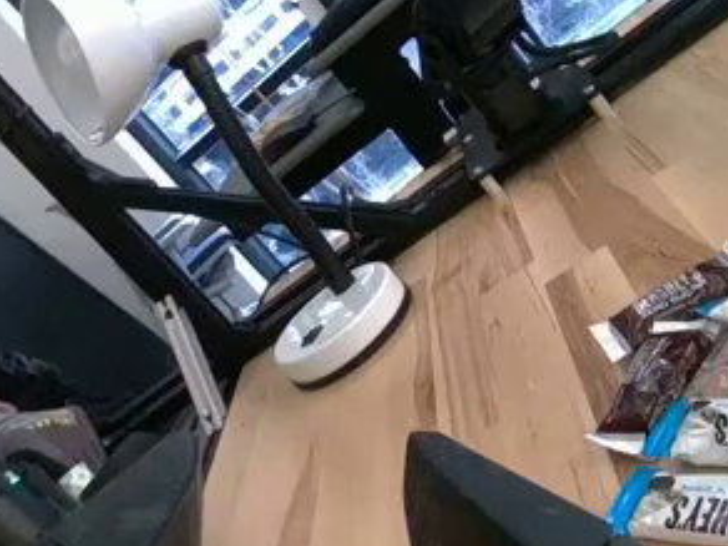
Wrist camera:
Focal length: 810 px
Tell me the distance from the viewpoint to the spot at pixel 285,450. [centimetres] Return JSON.
Answer:
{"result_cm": 61.1}
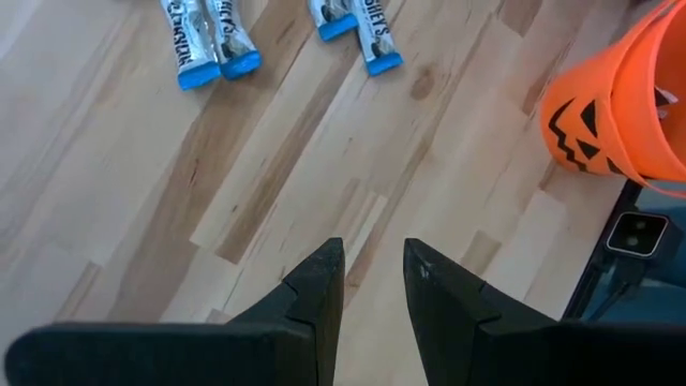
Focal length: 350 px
Tell me the distance from the viewpoint to the spot at pixel 627,62. [centimetres] Return JSON.
Answer:
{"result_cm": 24.9}
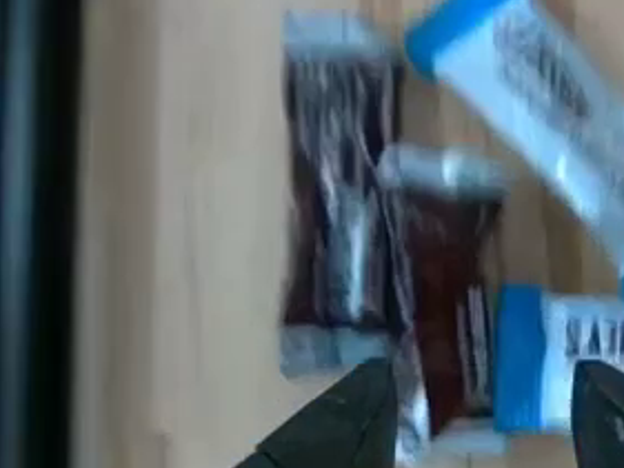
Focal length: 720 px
Tell me the distance from the viewpoint to the spot at pixel 87,147. [centimetres] Return JSON.
Answer:
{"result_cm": 21.9}
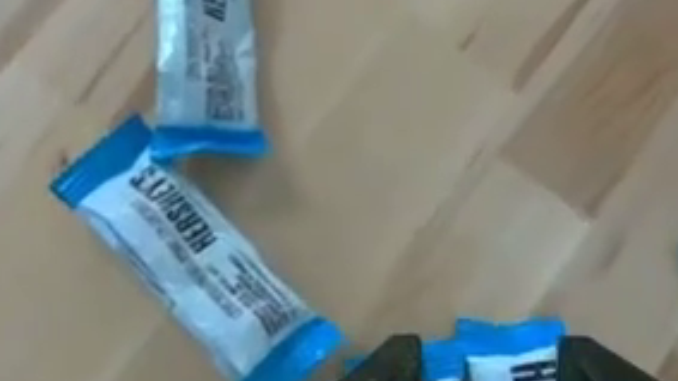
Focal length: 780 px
Tell me the distance from the viewpoint to the spot at pixel 568,51. [centimetres] Return JSON.
Answer:
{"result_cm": 25.9}
